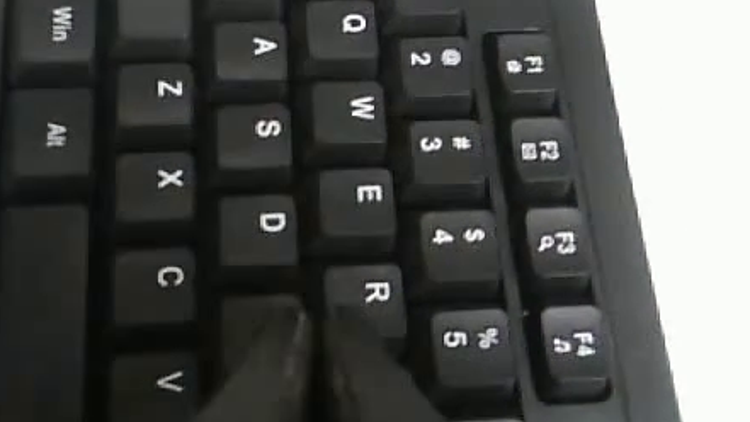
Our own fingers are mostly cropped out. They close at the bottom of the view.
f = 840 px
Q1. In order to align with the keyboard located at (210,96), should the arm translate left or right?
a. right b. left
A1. b.

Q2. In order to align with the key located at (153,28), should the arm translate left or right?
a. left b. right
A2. a.

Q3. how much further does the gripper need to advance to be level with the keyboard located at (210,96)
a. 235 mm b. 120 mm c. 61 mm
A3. c.

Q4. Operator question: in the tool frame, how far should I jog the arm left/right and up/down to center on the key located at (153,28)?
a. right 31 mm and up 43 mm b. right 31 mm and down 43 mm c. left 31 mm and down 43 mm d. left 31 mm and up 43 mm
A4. d.

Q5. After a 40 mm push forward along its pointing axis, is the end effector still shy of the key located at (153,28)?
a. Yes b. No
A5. a.

